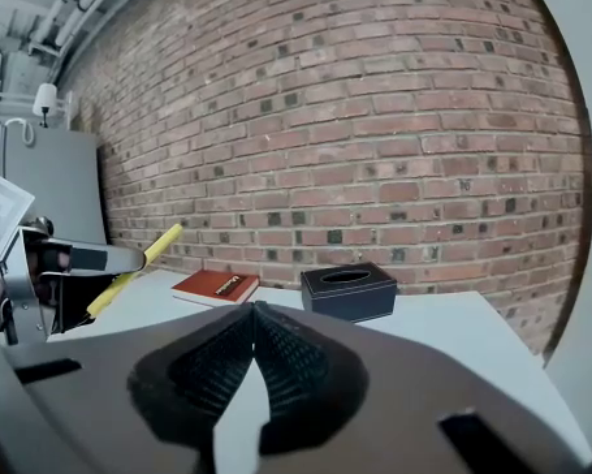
Input: How far is the point at <275, 386> from where the picture was taken?
Output: approx. 3.8 inches
Input: How far into the scene is the point at <133, 291>, counting from the camera?
Output: approx. 22.4 inches
Input: is the point at <167, 156> nearer to camera compared to the point at <383, 199>
Output: no
Input: depth of the point at <246, 113>
Output: approx. 20.2 inches
Input: which is deeper the point at <312, 254> or the point at <242, 354>
Output: the point at <312, 254>
Input: Calculate the distance from the point at <383, 199> to the point at <275, 386>.
Output: approx. 19.9 inches
